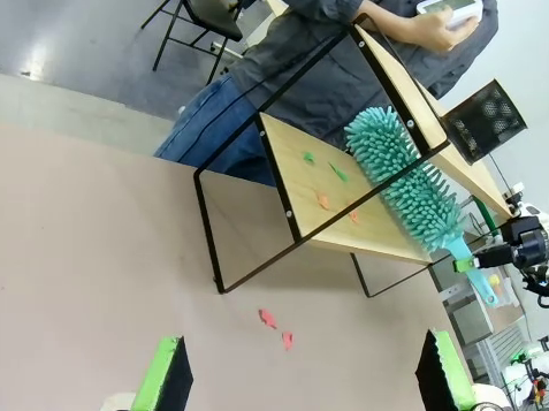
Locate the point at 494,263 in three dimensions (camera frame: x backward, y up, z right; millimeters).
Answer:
(-625, -90, 369)

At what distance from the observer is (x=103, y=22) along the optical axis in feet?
8.11

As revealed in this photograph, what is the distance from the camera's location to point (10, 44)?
1798 mm

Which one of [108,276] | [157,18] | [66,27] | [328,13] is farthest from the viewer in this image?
[157,18]

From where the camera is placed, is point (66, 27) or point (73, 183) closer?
point (73, 183)

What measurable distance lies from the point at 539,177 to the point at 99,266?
299.1 centimetres

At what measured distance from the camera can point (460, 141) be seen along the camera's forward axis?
1.708ft

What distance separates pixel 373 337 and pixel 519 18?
7.689 feet

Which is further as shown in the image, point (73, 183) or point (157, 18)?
point (157, 18)

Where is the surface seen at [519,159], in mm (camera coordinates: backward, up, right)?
(-2676, 370, 1789)

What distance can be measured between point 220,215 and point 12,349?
1.317ft

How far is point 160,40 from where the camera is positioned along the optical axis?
280.4 centimetres

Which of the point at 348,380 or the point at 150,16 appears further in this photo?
the point at 150,16

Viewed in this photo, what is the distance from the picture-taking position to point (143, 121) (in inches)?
86.22

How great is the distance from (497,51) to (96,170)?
2.56 m

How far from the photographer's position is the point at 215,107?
79.1 centimetres

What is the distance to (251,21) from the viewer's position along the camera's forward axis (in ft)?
10.52

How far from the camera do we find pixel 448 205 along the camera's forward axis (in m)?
0.67

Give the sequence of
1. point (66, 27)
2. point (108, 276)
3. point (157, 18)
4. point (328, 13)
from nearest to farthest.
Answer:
point (108, 276)
point (328, 13)
point (66, 27)
point (157, 18)

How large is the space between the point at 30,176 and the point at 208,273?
28.4 centimetres

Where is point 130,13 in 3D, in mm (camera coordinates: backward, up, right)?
(-2764, 1453, -1061)

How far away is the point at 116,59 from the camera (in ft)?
7.68

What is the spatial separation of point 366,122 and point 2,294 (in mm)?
606
